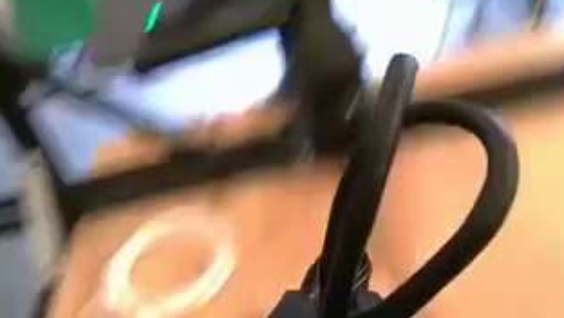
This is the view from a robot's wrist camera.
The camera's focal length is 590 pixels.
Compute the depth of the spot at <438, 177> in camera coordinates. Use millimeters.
671 mm
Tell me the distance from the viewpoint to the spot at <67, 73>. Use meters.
0.677 m
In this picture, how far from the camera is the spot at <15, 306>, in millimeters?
1938 mm
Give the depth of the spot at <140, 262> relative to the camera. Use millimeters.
669 mm
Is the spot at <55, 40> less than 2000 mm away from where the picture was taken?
no
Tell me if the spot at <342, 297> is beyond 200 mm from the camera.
no
